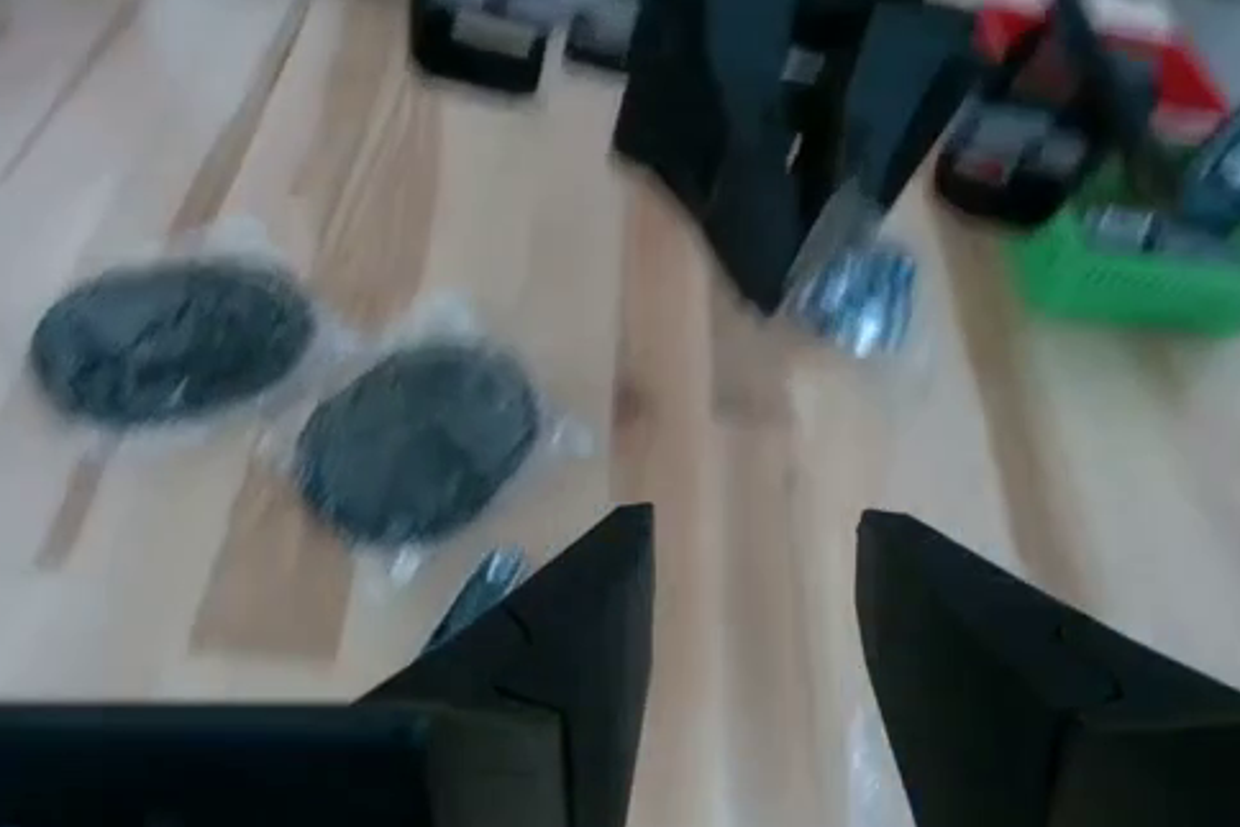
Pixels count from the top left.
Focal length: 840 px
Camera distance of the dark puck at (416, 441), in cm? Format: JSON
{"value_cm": 31.2}

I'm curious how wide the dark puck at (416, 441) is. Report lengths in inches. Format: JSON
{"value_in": 3.6}

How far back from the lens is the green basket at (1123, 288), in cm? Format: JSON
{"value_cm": 41.8}

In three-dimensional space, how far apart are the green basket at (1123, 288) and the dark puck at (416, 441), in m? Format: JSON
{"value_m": 0.347}

